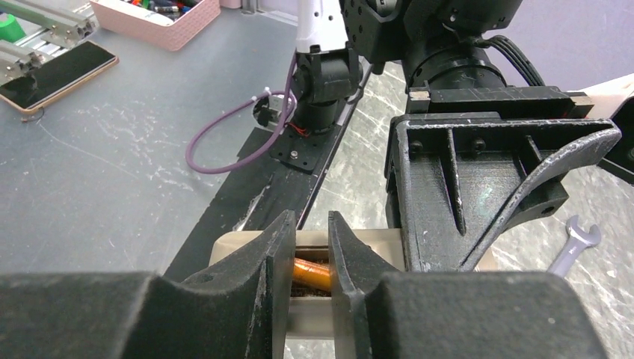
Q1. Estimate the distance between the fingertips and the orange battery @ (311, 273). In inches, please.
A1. 1.0 in, roughly.

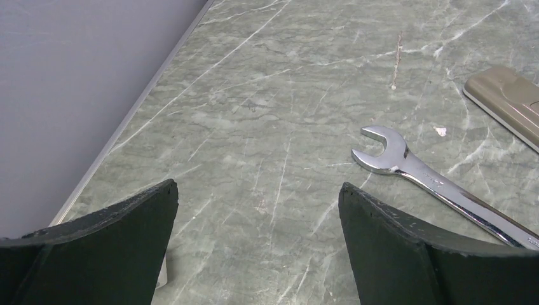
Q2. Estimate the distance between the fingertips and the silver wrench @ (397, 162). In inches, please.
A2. 5.8 in, roughly.

